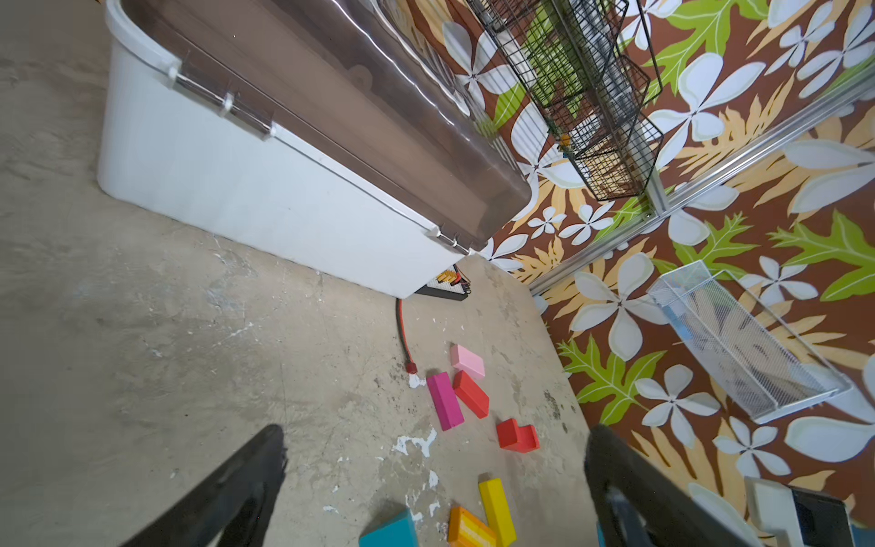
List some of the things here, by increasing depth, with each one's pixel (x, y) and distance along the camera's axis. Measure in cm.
- white plastic storage box: [170, 151], 20.8 cm
- yellow block: [496, 507], 34.8 cm
- pink block: [447, 407], 37.1 cm
- red block: [465, 387], 41.5 cm
- red block: [512, 437], 42.4 cm
- pink block: [462, 358], 44.5 cm
- black wire basket: [566, 55], 46.5 cm
- white wire basket: [770, 381], 58.4 cm

